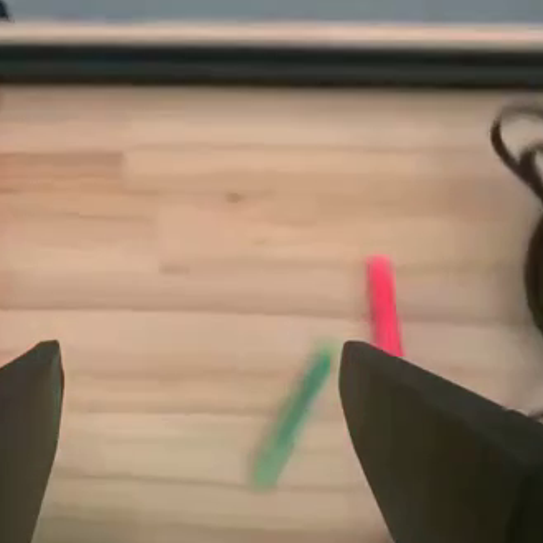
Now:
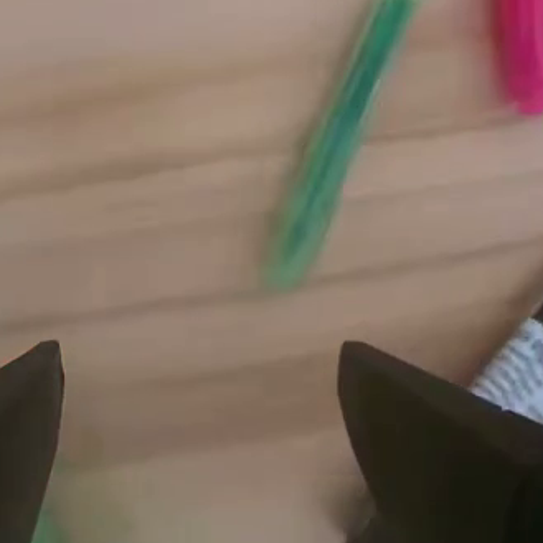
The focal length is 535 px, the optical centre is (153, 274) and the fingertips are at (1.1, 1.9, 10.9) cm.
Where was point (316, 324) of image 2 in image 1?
[283, 511]
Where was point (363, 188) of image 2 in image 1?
[309, 442]
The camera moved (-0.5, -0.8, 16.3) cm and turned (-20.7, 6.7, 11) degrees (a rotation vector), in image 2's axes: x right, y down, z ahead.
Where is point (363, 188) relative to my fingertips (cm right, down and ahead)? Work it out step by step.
In image 1: (309, 442)
Lens distortion: small
Corrected for the turn = (309, 442) rotated by (20.7, -6.7, -11) degrees = (248, 218)
Disparity in x = 248 - 363 = -115 px
Pixels from centre = 248 - 153 = 95 px
Depth = (focal length · move right - pixels from centre · move ahead) / disparity = (535 · (-0.5) - 95 · 16.3) / (-115) = (-267.5 - 1548.5) / (-115) = -1816 / (-115) = 15.8 cm
Right of the camera = (x - centre x) · depth / focal length = (363 - 153) · 15.8 / 535 = 6.2 cm
Down from the camera = (y - centre y) · depth / focal length = (188 - 274) · 15.8 / 535 = -2.5 cm
From the fingertips = (right, down, depth) - fingertips = (6.2, -2.5, 15.8) - (1.1, 1.9, 10.9) = (5.1, -4.4, 4.9) cm
Is that point where the fingertips would close? no
